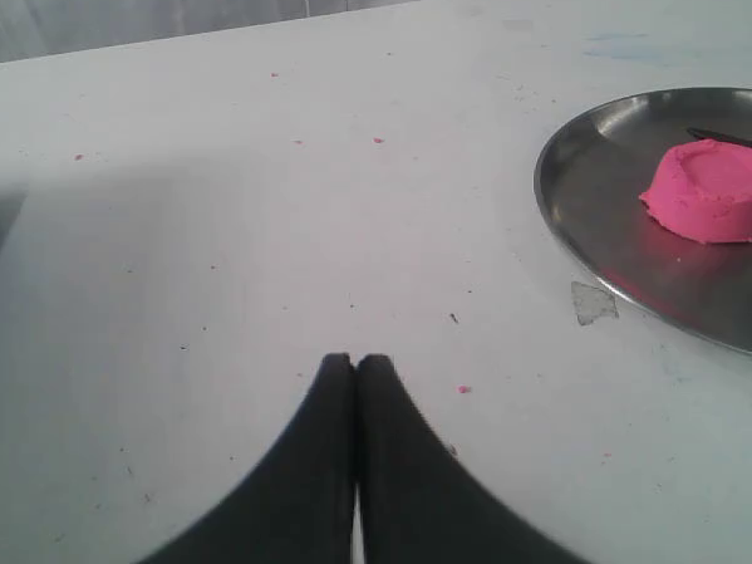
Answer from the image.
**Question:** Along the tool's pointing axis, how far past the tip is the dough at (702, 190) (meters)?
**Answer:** 0.220

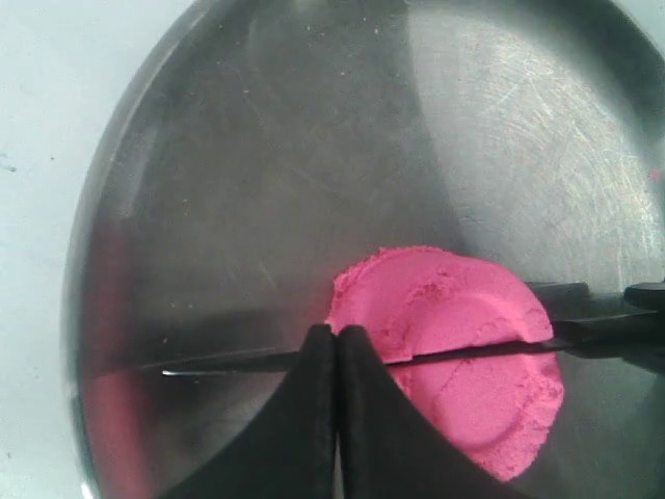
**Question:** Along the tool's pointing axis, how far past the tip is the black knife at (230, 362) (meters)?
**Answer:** 0.020

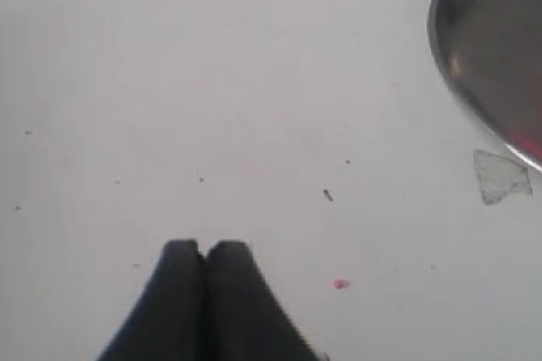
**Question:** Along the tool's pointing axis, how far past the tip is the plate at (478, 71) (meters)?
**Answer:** 0.256

